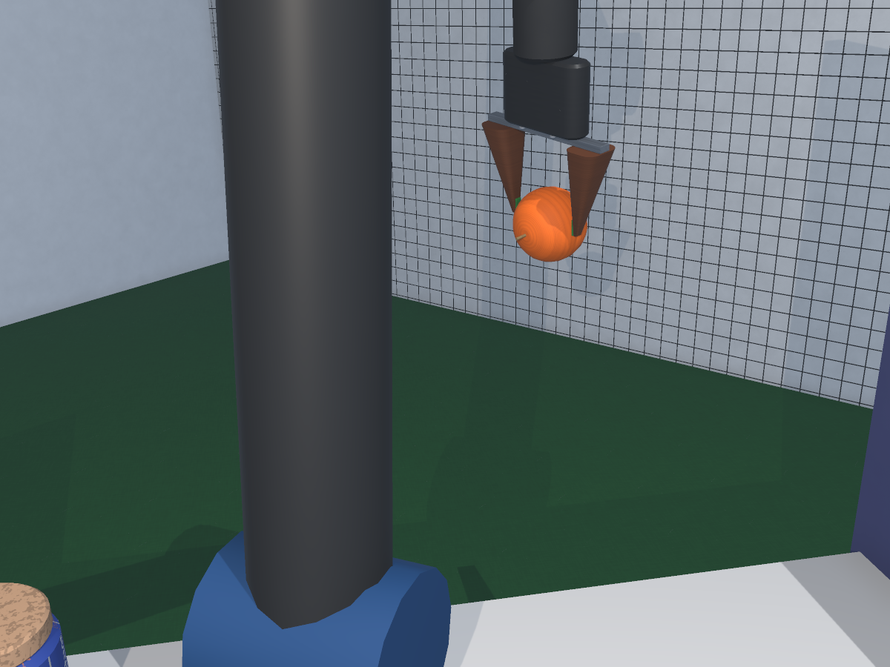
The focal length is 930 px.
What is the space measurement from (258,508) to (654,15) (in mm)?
2531

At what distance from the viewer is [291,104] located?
1.253ft

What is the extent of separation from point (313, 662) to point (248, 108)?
10.18 inches

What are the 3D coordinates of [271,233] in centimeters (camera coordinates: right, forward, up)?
(-7.5, 39.9, 4.3)

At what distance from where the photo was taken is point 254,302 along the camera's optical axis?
413 millimetres

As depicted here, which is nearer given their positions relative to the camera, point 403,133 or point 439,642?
point 439,642

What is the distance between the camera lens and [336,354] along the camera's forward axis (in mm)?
415

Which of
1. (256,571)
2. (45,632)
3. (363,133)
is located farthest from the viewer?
(45,632)

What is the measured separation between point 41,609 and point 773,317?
2.47m

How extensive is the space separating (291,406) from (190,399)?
243.5 cm

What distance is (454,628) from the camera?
0.71 m

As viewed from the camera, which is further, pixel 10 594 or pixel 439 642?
pixel 10 594

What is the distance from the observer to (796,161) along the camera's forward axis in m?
2.54

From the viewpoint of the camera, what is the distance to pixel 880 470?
75.2cm

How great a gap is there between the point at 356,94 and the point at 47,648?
1.261ft

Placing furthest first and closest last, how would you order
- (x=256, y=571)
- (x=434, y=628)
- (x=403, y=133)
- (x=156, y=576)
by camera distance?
(x=403, y=133)
(x=156, y=576)
(x=434, y=628)
(x=256, y=571)

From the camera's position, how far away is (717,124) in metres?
2.65

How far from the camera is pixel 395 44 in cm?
326.9

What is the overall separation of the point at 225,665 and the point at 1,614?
0.18 metres

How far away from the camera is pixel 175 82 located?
3754 mm

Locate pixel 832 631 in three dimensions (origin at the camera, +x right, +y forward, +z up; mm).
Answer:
(290, 694, -223)

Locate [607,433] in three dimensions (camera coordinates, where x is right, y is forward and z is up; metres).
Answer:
(0.438, 2.494, -0.270)

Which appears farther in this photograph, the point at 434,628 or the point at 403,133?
the point at 403,133
